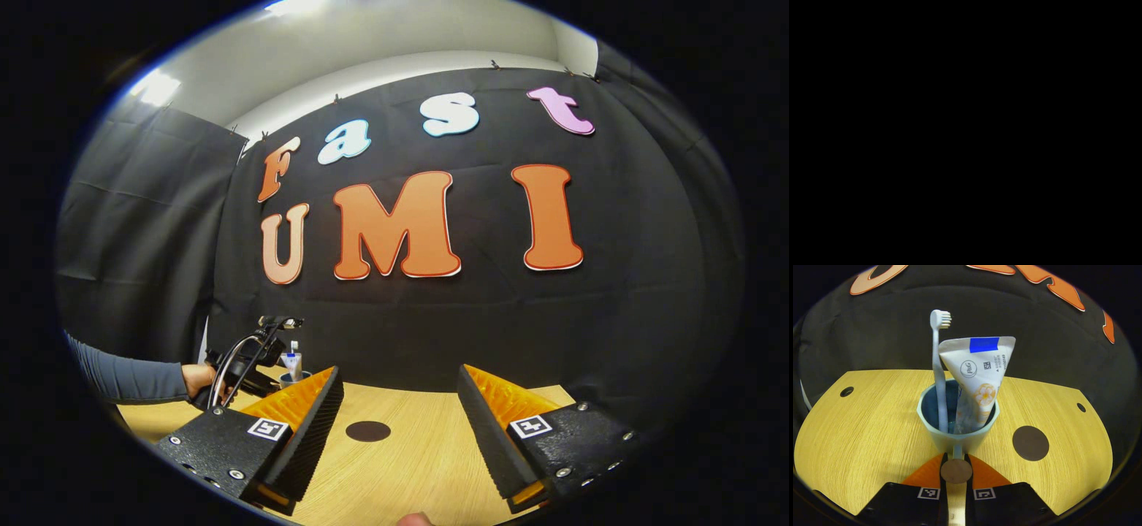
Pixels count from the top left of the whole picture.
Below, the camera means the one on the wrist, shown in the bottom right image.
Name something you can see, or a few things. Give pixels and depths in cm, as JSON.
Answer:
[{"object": "cup", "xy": [957, 440], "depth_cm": 9.4}, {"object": "toothbrush", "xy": [939, 376], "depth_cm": 11.0}, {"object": "toothpaste", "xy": [978, 376], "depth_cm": 7.5}, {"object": "coaster", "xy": [1030, 443], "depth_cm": 21.4}]

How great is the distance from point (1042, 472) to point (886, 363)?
56.0 centimetres

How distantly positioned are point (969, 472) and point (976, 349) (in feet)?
0.349

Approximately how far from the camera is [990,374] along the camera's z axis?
0.249 feet

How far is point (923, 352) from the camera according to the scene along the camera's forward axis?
0.342 meters

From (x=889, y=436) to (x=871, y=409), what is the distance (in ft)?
0.347

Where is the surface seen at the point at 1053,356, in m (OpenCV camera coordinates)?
(0.314, -0.160, 0.347)

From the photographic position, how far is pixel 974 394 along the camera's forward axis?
0.081 m

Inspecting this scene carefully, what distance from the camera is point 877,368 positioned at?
1.214 feet

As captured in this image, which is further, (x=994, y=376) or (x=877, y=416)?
(x=877, y=416)

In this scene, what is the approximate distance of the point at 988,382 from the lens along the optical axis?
3.07 inches

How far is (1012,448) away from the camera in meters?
0.206

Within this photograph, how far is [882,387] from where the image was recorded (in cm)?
30.2

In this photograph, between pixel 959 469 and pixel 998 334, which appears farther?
pixel 998 334

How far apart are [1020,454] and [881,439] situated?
267mm

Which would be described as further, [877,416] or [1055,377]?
[1055,377]

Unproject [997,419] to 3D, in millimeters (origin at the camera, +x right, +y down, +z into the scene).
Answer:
(67, 58, 261)

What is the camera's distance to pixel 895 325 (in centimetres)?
25.5
